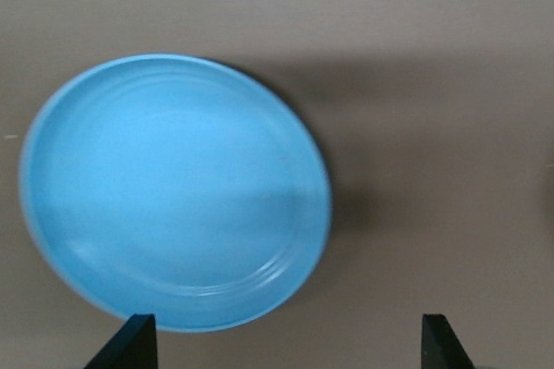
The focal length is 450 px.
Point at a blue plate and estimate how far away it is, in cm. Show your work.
Pixel: (176, 190)
Edge pixels: (23, 150), (327, 233)
Size in pixels = √((327 − 23)² + (233 − 150)²) = 315 px
Actual size ≈ 20.2 cm
Depth = focal length × actual size ÷ size in pixels = 450 × 20.2 ÷ 315 = 28.9 cm
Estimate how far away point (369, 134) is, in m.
0.307
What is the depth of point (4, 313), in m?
0.354
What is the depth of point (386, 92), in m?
0.298
